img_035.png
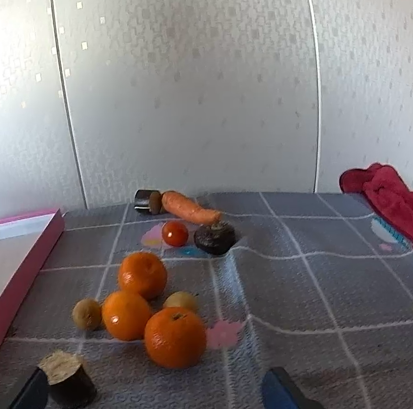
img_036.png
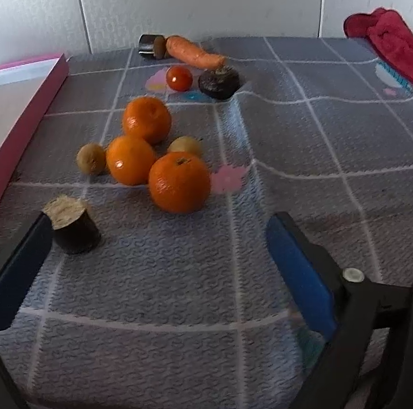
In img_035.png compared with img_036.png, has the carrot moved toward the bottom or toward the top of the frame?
toward the bottom
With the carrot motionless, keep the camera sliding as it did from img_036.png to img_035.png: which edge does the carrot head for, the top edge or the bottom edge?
the bottom edge
